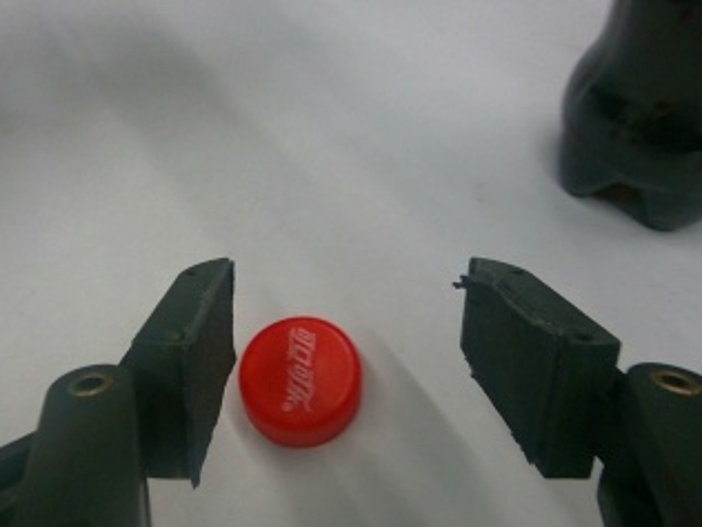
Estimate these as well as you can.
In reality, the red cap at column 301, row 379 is 3cm wide.
